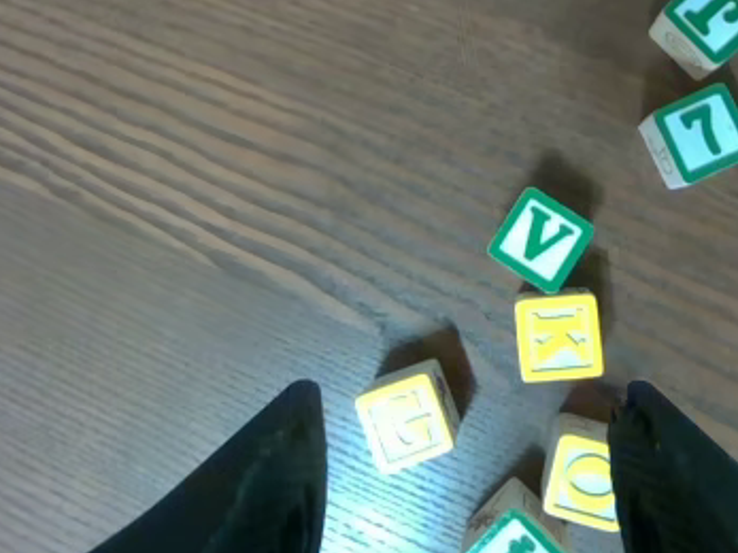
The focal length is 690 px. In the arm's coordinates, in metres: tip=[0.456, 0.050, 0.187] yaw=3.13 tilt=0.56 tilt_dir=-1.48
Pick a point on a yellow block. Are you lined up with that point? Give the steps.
Yellow block: at (554, 317)
Where the gripper would land: (488, 306)
Gap right in the picture ≈ 0.025 m
Gap up in the picture ≈ -0.002 m
Picture right, in the arm's axes = (cos(yaw), sin(yaw)) = (cos(3.13), sin(3.13)) = (-1.000, 0.012)
Picture up, in the arm's axes = (-sin(yaw), cos(yaw)) = (-0.012, -1.000)
Move = gap right * picture right + gap up * picture up = 0.025 * (-1.000, 0.012) + (-0.002) * (-0.012, -1.000) = (-0.025, 0.002) m
Target = tip + move = (0.456, 0.050) + (-0.025, 0.002) = (0.431, 0.052) m
Length of the move = sqrt((-0.025)^2 + 0.002^2) = 0.025 m
Lined up (within 0.02 m)? 0.025 >= 0.02, so no
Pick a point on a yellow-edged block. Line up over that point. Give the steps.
Yellow-edged block: at (407, 411)
Where the gripper would land: (488, 306)
Gap right in the picture ≈ -0.030 m
Gap up in the picture ≈ -0.037 m
Picture right, in the arm's axes = (cos(yaw), sin(yaw)) = (cos(3.13), sin(3.13)) = (-1.000, 0.012)
Picture up, in the arm's axes = (-sin(yaw), cos(yaw)) = (-0.012, -1.000)
Move = gap right * picture right + gap up * picture up = -0.030 * (-1.000, 0.012) + (-0.037) * (-0.012, -1.000) = (0.030, 0.037) m
Target = tip + move = (0.456, 0.050) + (0.030, 0.037) = (0.486, 0.087) m
Length of the move = sqrt(0.030^2 + 0.037^2) = 0.048 m
Already lined up (within 0.02 m)? 0.048 >= 0.02, so no
